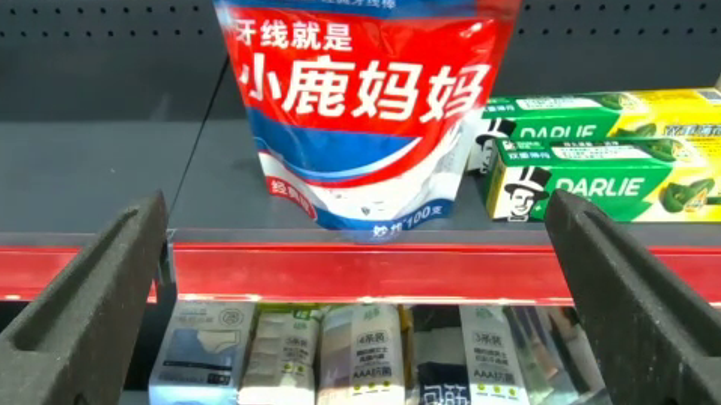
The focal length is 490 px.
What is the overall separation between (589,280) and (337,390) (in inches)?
22.90

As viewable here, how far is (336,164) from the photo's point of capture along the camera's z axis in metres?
0.281

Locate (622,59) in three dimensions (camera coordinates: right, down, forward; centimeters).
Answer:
(26.1, -14.2, 52.9)

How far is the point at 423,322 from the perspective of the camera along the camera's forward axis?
2.255ft

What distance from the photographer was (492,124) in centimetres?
34.2

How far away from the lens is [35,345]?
78 mm

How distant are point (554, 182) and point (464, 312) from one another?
1.350ft

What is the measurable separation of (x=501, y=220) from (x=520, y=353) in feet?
1.420

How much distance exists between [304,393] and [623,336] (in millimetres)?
607

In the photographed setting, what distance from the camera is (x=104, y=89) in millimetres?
470

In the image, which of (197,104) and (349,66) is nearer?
(349,66)

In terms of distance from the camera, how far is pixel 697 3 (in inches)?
21.17

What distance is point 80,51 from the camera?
1.735 feet

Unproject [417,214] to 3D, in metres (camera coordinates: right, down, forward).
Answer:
(0.036, 0.008, 0.314)

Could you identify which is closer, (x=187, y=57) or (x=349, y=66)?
(x=349, y=66)

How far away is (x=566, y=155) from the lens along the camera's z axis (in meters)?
0.322

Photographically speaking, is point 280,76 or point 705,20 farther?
point 705,20
